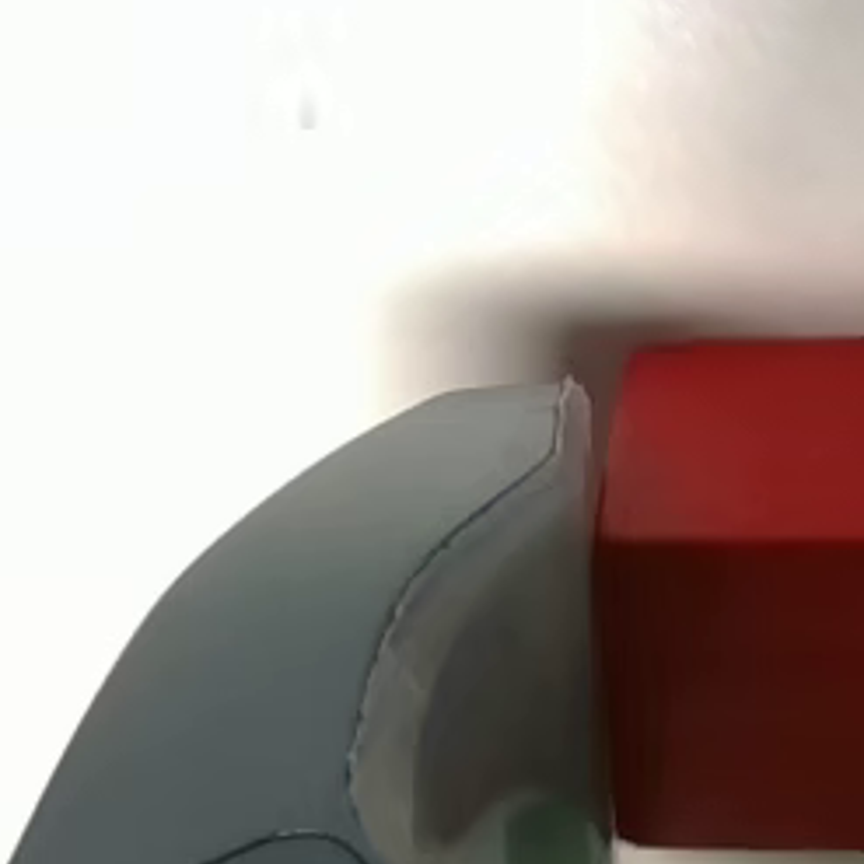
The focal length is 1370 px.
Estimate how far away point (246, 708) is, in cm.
8.5
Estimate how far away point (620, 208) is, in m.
0.146
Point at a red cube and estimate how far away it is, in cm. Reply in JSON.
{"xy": [816, 505], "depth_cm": 12.1}
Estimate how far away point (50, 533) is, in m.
0.180
